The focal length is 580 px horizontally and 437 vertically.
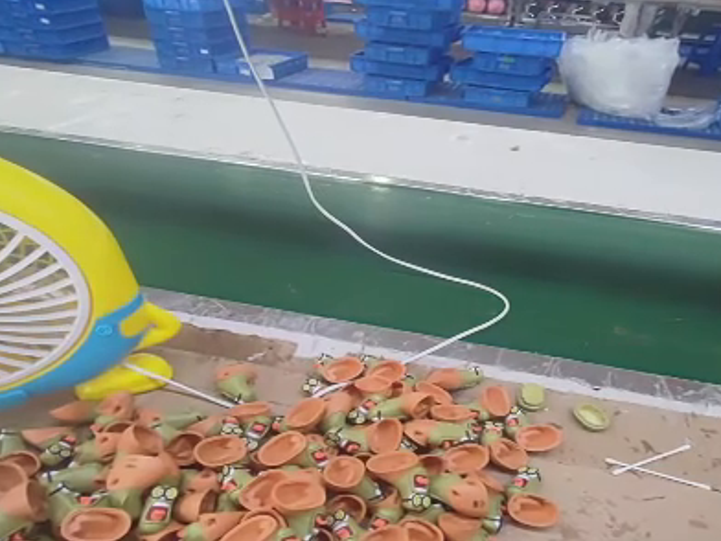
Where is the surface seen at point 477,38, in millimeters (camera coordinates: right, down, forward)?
(660, -1649, 3360)

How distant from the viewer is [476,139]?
3.591ft

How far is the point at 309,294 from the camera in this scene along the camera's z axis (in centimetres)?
61.8

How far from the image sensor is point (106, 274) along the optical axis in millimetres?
420

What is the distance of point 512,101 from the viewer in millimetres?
3450

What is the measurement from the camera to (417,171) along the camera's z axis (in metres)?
0.93

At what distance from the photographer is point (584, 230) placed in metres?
0.76

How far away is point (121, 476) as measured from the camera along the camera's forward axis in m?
0.34

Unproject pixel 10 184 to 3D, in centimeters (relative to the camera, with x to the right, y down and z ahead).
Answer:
(-20.4, -6.4, 37.4)

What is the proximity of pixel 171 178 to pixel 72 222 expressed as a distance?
1.767 ft

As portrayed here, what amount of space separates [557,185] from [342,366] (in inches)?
22.69

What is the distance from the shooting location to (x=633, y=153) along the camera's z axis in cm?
101.3

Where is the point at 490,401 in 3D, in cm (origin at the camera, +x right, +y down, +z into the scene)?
(10.6, 14.0, 44.2)

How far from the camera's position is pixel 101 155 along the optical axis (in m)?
1.00

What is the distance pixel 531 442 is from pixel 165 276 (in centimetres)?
45.1
